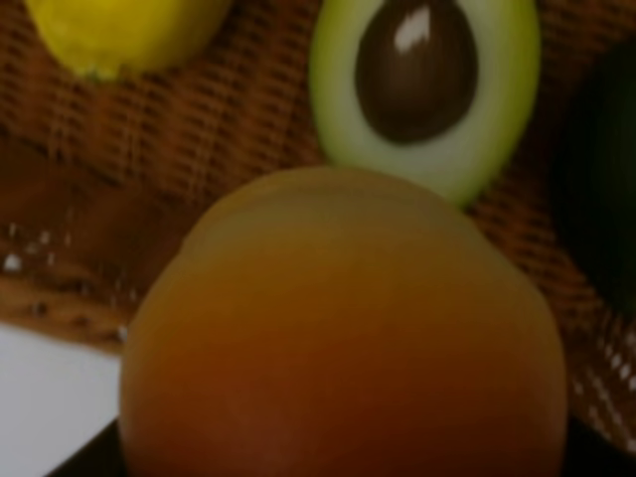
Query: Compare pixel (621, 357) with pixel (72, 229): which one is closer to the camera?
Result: pixel (72, 229)
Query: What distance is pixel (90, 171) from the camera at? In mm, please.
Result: 222 millimetres
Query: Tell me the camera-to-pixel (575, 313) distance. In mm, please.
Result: 241 millimetres
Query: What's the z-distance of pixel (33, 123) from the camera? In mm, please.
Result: 217 millimetres
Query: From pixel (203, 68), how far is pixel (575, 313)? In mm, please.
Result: 172 millimetres
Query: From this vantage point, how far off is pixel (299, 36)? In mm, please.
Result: 216 millimetres
